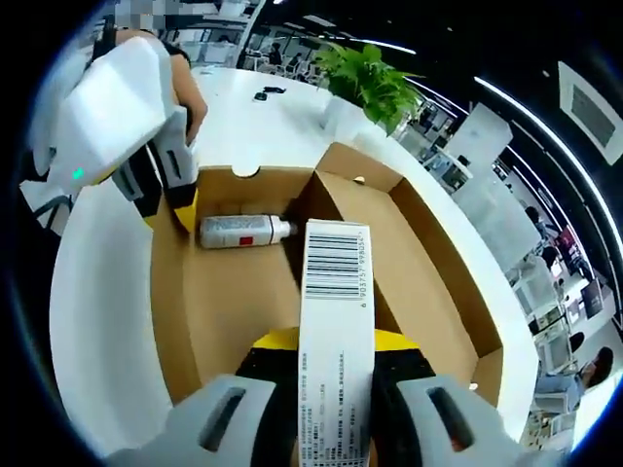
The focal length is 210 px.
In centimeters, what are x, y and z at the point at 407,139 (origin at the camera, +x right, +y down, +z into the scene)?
(203.6, -240.6, 434.8)

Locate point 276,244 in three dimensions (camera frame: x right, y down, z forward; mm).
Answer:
(-60, 9, 255)

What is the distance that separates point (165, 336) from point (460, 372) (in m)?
0.281

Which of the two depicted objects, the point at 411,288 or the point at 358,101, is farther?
the point at 358,101

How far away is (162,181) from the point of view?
13.0cm

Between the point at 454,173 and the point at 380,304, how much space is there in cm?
371.4

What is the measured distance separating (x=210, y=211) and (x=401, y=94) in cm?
57.8

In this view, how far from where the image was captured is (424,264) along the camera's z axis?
0.248m

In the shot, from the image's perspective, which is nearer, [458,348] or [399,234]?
[458,348]

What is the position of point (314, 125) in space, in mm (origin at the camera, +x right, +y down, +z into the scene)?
(-31, -378, 617)

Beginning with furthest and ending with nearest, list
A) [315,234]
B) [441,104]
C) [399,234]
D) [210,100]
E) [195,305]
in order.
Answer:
[441,104] > [210,100] > [399,234] > [195,305] > [315,234]

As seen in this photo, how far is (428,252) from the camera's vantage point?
0.274 meters

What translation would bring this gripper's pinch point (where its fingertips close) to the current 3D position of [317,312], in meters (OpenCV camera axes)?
(-0.014, -0.028, -0.057)

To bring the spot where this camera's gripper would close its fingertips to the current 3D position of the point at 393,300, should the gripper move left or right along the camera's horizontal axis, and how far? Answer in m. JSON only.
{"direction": "right", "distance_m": 0.049}

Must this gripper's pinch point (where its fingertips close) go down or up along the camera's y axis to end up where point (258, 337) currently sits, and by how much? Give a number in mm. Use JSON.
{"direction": "down", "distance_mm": 41}

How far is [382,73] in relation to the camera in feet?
1.409

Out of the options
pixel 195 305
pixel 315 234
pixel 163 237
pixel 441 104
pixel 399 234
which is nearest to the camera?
pixel 315 234

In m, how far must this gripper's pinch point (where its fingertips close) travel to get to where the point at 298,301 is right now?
0.102

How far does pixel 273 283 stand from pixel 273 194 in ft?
0.331

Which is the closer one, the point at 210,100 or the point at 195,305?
the point at 195,305

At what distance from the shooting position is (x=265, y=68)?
139.30 inches

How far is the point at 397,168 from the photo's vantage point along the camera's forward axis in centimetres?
66.5

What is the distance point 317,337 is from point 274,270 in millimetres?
173

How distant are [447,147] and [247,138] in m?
5.175

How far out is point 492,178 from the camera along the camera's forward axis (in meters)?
3.115

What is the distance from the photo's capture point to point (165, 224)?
14.5 cm

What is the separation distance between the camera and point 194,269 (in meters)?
0.188
